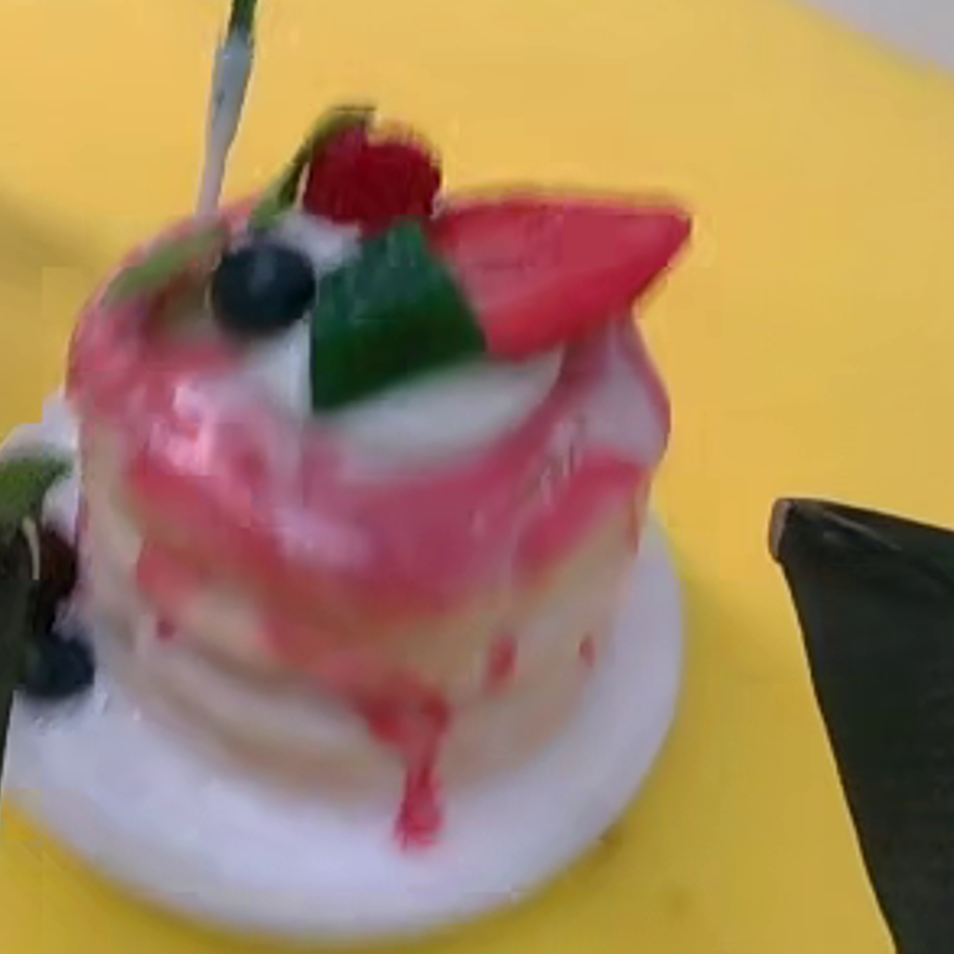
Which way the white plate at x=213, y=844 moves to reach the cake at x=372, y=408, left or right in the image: right.
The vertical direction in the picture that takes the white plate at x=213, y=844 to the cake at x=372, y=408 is up.
